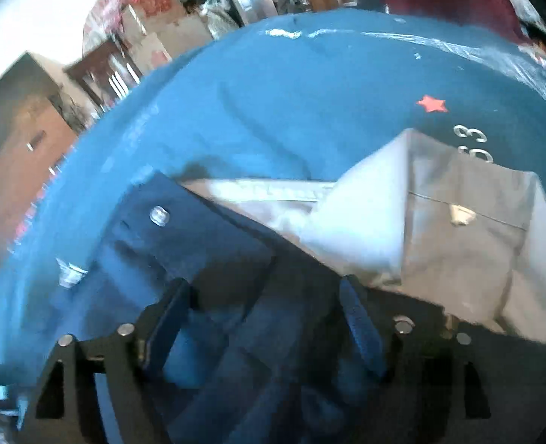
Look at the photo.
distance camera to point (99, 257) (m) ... 0.160
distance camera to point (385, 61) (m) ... 0.205
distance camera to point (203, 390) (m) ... 0.099
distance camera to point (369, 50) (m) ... 0.231
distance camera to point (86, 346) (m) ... 0.057
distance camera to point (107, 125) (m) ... 0.339
